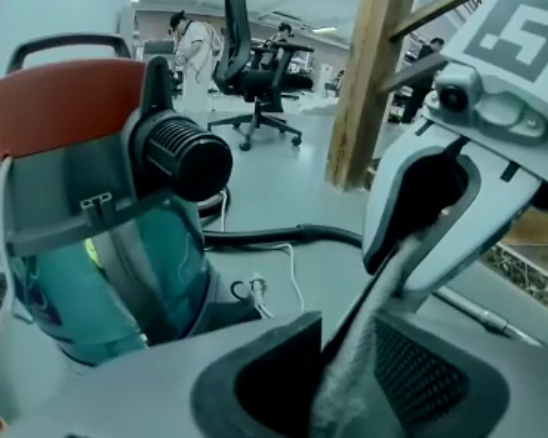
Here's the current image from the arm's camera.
Given the point at (179, 241) and the point at (365, 14), the farther one from the lens is the point at (365, 14).
The distance from the camera to the point at (221, 218) is 0.723 m.
Looking through the camera, the point at (459, 116) is about 0.091 m away.
The estimated distance from the point at (179, 241) to the point at (282, 73) is 1.192 m.
The point at (181, 311) appears at a camera distance of 0.321 m.
